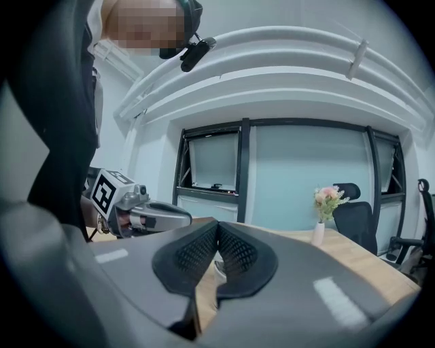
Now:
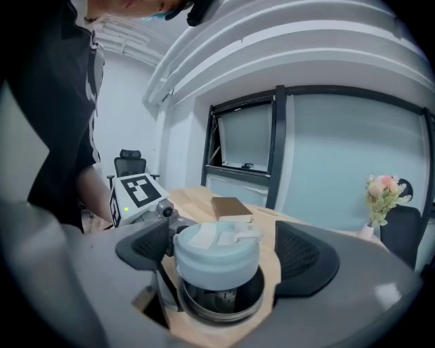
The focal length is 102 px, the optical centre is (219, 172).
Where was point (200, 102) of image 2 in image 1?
[173, 125]
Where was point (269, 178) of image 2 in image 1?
[237, 196]
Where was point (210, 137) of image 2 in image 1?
[181, 160]
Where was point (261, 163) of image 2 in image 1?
[229, 183]
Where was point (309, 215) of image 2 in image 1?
[274, 223]
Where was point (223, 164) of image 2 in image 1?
[193, 184]
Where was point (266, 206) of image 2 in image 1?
[237, 221]
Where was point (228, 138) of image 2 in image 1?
[198, 160]
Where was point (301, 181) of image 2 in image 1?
[264, 196]
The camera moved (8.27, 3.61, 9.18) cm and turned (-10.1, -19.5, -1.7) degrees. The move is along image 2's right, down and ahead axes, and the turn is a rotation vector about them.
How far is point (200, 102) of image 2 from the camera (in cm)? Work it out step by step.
Same point in image 1: (173, 125)
Lens distortion: too large to triangulate
Estimated depth ≈ 119.2 cm
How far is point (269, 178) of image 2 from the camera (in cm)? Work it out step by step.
Same point in image 1: (237, 196)
Lens distortion: small
Corrected for the turn = (237, 196) rotated by (10.1, 19.5, 1.7) degrees = (275, 180)
Parallax in x = 275 − 269 = 6 px, too small to triangulate
Estimated depth ≈ 85.4 cm
